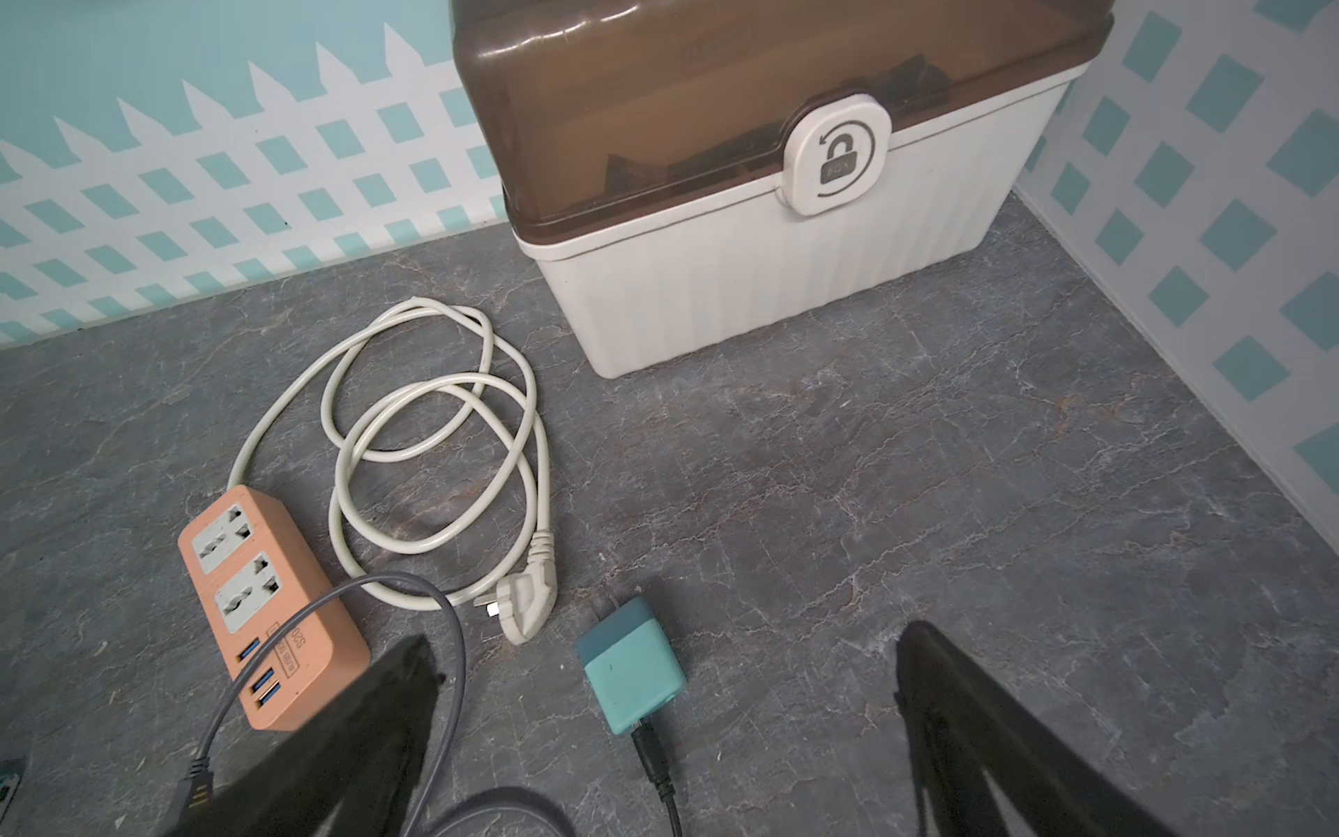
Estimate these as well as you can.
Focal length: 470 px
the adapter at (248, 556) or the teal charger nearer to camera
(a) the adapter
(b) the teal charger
b
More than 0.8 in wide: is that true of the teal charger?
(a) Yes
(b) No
a
